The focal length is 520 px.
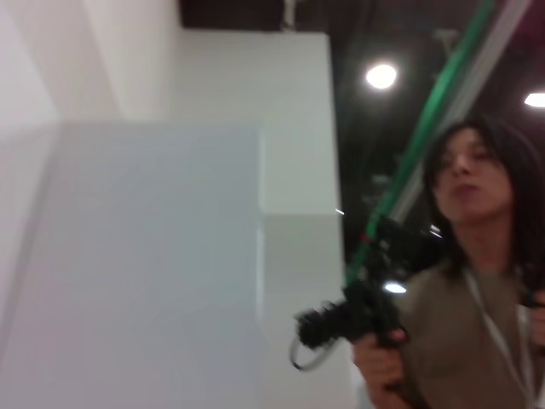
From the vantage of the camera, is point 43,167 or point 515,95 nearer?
point 43,167

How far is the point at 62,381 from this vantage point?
711 millimetres

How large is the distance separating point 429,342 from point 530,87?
314.4 cm

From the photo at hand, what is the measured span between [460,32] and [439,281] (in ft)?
9.154

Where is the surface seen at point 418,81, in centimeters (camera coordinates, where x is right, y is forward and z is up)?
(109.1, 376.0, 90.7)

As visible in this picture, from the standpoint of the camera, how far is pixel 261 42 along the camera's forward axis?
2390 millimetres

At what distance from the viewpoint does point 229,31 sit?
2.390m

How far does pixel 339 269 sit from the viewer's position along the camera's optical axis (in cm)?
207.2

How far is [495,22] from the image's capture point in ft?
9.120

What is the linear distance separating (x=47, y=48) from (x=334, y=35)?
2.808 metres

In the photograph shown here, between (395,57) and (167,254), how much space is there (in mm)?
3140

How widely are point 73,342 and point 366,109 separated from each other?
3.595m

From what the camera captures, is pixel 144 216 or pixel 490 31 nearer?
pixel 144 216

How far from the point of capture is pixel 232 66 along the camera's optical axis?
229.0 centimetres

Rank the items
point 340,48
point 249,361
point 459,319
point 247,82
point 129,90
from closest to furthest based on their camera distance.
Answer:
point 249,361 → point 459,319 → point 129,90 → point 247,82 → point 340,48

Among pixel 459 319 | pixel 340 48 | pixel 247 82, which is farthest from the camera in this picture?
pixel 340 48

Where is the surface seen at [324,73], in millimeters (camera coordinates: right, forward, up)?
(267, 2401, 617)

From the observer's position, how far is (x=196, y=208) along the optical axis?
878 mm

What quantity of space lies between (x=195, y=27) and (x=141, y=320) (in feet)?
6.076

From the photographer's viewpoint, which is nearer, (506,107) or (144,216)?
(144,216)

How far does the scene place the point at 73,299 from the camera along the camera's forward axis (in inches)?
30.31

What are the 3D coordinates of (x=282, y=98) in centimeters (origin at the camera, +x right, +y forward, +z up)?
(6.7, 227.5, 47.7)

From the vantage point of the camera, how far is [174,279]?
80.3 cm
